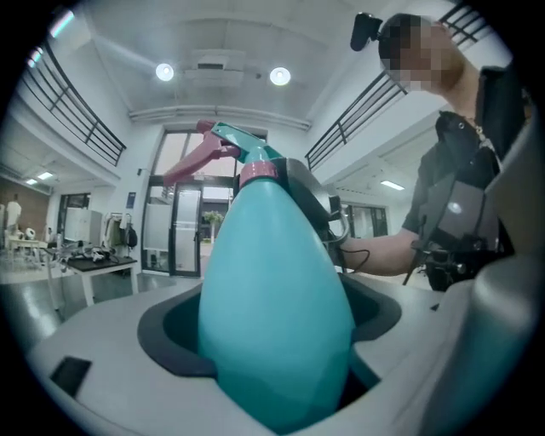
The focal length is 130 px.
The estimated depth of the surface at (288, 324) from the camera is 4 centimetres.
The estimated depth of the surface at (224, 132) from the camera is 17 centimetres.
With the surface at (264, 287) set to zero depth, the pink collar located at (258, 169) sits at 5 centimetres.
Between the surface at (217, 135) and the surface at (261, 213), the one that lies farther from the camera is the surface at (217, 135).
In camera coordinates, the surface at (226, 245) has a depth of 6 centimetres.
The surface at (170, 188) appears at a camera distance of 282 centimetres.
